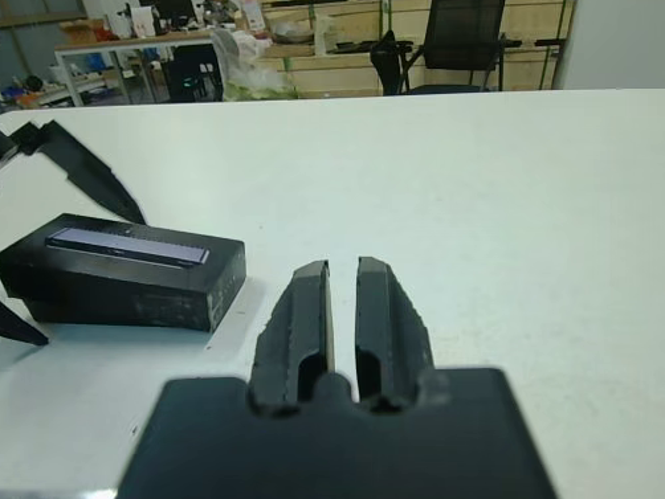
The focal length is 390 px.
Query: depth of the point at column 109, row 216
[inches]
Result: 13.7 inches
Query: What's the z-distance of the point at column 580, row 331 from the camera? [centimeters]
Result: 18.7 centimeters
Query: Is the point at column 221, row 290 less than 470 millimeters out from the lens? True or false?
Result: true
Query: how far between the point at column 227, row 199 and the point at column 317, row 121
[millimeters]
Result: 257 millimeters
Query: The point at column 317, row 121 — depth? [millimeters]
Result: 567 millimeters
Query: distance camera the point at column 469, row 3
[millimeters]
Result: 2028 millimeters
